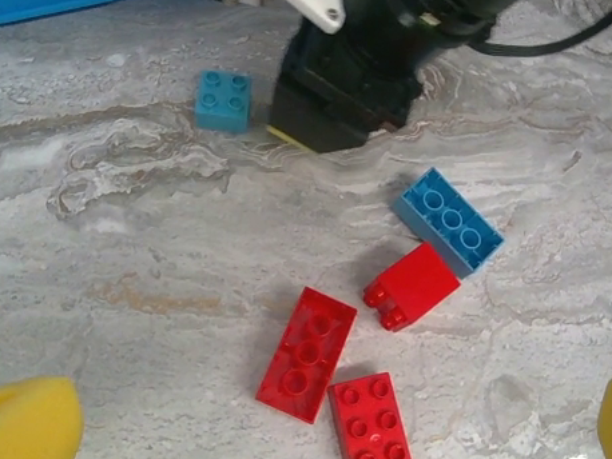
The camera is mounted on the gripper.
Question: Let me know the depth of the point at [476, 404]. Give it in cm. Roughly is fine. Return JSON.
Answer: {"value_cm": 30}

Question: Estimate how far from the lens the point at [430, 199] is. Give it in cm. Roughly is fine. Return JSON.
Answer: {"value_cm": 32}

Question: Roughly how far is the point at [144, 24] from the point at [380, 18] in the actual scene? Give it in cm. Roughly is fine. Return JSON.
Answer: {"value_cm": 20}

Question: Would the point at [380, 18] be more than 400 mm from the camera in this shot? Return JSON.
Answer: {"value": false}

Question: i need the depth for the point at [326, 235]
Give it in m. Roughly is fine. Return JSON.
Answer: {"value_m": 0.32}

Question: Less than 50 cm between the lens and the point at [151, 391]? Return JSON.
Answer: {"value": true}

